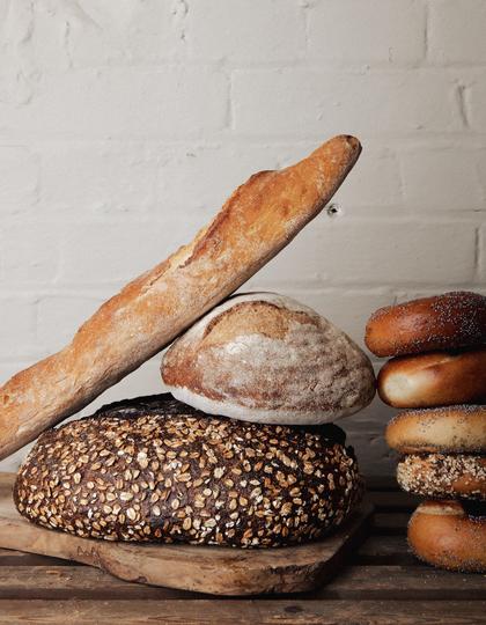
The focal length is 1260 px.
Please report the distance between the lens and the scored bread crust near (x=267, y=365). 107.6 cm
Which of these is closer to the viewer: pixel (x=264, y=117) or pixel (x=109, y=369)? Pixel (x=109, y=369)
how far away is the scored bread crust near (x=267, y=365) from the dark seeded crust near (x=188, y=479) 12.0 cm
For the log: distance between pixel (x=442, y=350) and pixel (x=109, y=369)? 30.8 cm
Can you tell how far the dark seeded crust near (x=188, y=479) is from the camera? 104.3 cm
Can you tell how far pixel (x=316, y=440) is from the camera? 109.4 cm
